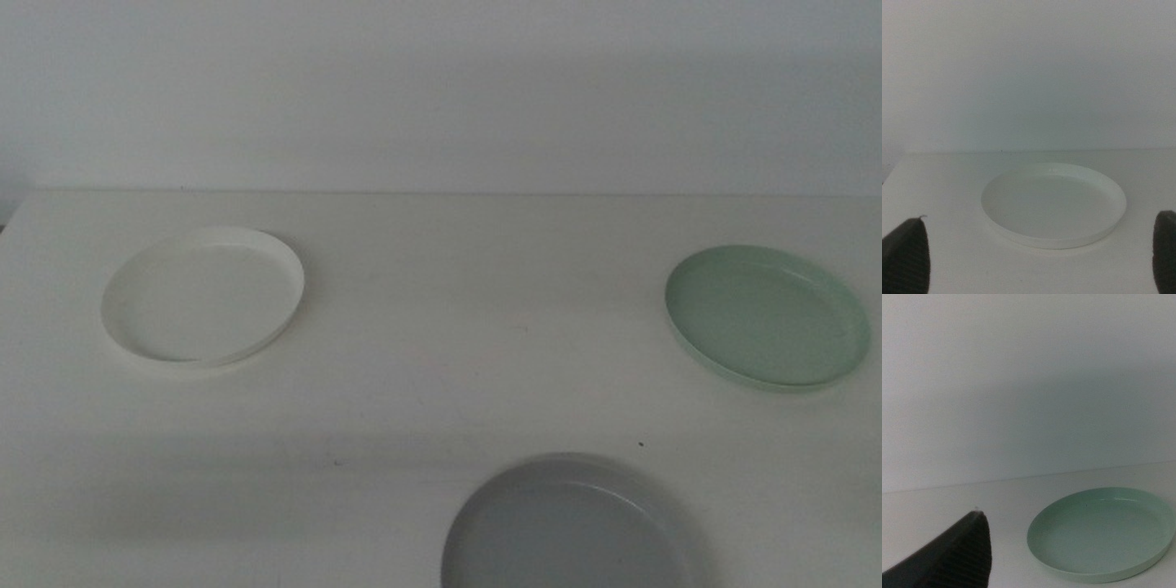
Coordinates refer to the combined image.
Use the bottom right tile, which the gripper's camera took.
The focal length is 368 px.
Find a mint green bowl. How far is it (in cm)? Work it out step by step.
Pixel: (1101, 533)
Opposite edges: (1027, 534), (1174, 534)
Apparent span = 1174 − 1027 = 147 px
Actual span ≈ 18.3 cm
Distance from the camera = focal length × actual span / apparent span = 368 × 18.3 / 147 = 45.8 cm
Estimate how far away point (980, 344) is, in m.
0.59
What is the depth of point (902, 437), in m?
0.65
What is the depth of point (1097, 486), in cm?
60.4
